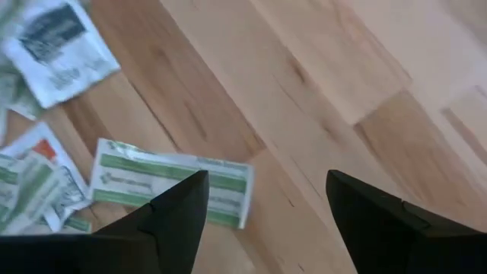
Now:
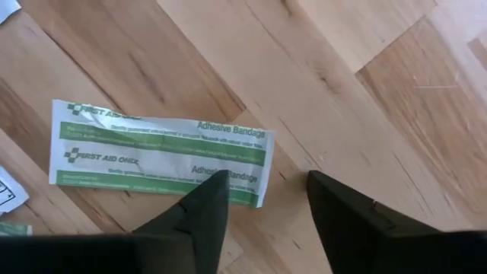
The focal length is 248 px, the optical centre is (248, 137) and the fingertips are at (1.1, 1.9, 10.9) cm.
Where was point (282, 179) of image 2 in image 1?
[291, 206]
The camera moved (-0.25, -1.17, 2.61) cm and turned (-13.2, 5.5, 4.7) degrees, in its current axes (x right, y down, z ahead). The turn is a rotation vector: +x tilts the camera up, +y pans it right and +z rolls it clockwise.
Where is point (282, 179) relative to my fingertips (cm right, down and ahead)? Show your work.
Match in image 1: (291, 206)
Lens distortion: small
Without the rotation = (291, 206) rotated by (13.2, -5.5, -4.7) degrees = (269, 144)
Shift in y = 144 - 179 = -35 px
Pixels from centre = 144 - 137 = 7 px
Depth = (focal length · move down - pixels from centre · move ahead) / shift = (248 · (-1.17) - 7 · 2.61) / (-35) = (-290.16 - 18.27) / (-35) = -308.43 / (-35) = 8.8 cm
Right of the camera = (x - centre x) · depth / focal length = (282 - 248) · 8.8 / 248 = 1.2 cm
Down from the camera = (y - centre y) · depth / focal length = (179 - 137) · 8.8 / 248 = 1.5 cm
From the fingertips = (right, down, depth) - fingertips = (1.2, 1.5, 8.8) - (1.1, 1.9, 10.9) = (0.1, -0.4, -2.1) cm
Would the fingertips close on that exact spot? maybe
